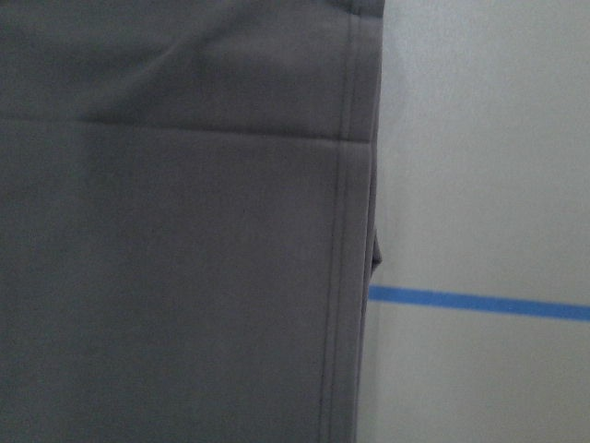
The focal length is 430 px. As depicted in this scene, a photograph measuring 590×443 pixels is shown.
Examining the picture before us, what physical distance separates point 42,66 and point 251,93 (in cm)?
13.3

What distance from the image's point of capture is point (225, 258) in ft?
0.858

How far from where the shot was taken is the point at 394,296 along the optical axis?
0.871 feet

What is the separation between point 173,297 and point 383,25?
0.217m

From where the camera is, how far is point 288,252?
26.1cm

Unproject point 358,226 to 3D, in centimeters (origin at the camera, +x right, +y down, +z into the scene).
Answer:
(3.8, 0.4, 25.9)

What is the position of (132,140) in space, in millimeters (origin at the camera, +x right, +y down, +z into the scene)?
(-103, -50, 267)

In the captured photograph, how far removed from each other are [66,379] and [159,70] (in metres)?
0.199

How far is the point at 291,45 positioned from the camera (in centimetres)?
27.0

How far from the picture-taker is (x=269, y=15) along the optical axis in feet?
0.892

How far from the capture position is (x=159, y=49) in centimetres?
27.1

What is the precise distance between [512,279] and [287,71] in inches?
7.56

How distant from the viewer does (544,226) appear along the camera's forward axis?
0.881ft

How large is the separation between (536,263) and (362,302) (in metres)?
0.112

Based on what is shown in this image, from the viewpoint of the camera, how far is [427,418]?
0.858 ft

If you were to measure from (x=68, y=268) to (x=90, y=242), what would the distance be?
0.068 feet

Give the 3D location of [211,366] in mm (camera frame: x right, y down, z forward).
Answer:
(-51, 88, 256)

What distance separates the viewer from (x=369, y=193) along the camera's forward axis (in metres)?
0.263
